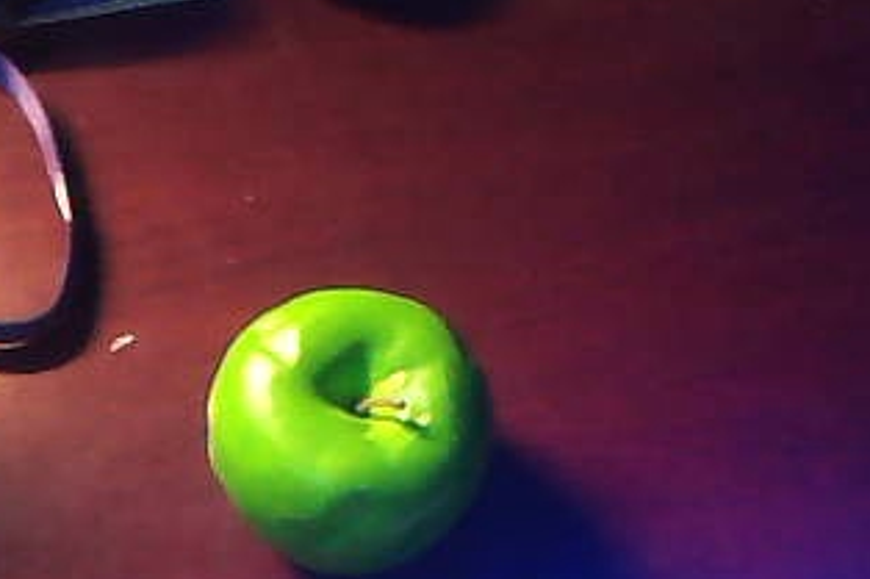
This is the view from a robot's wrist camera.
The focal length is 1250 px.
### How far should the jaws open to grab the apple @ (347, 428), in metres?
0.077 m

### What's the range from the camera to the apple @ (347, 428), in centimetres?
33.2 cm

